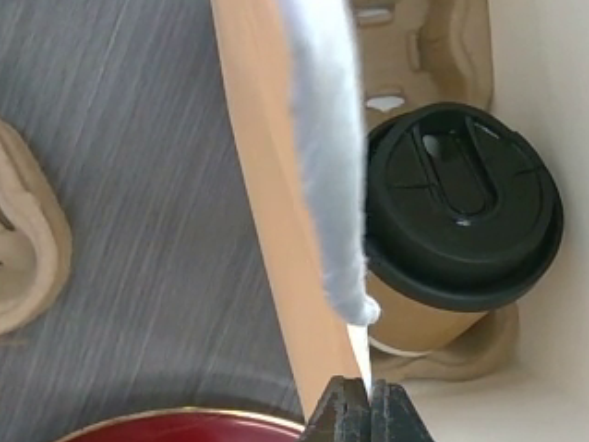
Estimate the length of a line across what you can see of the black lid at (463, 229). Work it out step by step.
Real size ≈ 7.8 cm
Opposite edges: (462, 310), (467, 106)
Apparent size = √((467 - 462)² + (310 - 106)²) = 204 px
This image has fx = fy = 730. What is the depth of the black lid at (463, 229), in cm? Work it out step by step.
Depth = focal length · real size / apparent size = 730 · 7.8 / 204 = 27.9 cm
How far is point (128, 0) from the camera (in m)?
0.364
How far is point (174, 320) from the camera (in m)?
0.385
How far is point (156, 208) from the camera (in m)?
0.378
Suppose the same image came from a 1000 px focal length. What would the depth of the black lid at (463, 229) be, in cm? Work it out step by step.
Depth = focal length · real size / apparent size = 1000 · 7.8 / 204 = 38.2 cm
